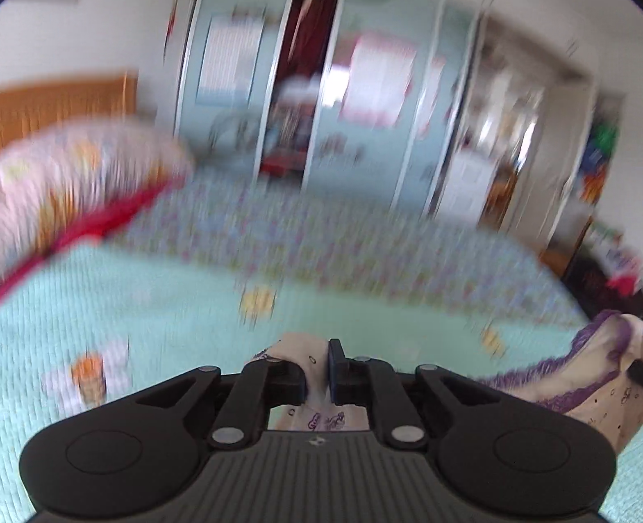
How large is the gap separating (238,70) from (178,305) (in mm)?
1889

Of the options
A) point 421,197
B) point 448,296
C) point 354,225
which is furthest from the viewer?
point 421,197

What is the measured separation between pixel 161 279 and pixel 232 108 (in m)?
1.736

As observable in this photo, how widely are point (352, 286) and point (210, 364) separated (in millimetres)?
409

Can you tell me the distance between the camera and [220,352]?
0.494 meters

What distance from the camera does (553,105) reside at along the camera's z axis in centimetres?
201.6

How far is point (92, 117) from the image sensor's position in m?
0.926

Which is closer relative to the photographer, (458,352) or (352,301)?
(458,352)

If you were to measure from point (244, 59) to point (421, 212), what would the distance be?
172.9 cm

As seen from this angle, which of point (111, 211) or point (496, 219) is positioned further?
point (496, 219)

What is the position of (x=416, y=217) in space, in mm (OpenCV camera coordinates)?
(429, -199, 1318)

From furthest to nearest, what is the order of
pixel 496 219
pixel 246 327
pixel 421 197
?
pixel 496 219
pixel 421 197
pixel 246 327

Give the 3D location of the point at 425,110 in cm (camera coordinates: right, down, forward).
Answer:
(72.6, -106.2, 186.3)

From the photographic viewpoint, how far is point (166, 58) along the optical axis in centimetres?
148.4

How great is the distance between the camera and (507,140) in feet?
7.915

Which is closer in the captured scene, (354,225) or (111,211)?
(111,211)

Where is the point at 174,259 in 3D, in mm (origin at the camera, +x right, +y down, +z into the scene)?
(-369, -8, 706)

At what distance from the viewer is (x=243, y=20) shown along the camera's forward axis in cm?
157.9

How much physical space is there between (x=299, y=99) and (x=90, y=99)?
1.409m

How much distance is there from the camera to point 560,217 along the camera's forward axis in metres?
1.946

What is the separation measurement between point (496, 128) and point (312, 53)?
1789 mm

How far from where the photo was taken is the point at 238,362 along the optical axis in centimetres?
48.5

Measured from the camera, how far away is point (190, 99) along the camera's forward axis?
1.859 metres
